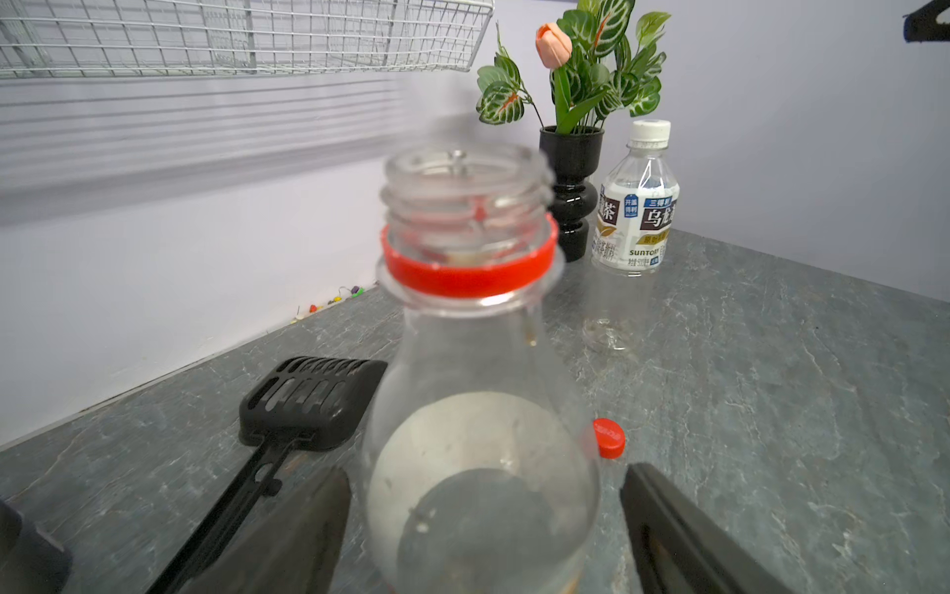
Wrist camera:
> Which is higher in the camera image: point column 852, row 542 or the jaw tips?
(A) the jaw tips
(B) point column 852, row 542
A
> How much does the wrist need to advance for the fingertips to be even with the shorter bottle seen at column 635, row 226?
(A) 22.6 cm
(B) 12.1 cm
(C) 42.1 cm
A
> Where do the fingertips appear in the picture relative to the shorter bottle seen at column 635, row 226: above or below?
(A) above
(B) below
B
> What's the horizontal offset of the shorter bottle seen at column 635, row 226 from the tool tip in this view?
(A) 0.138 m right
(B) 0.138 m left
A
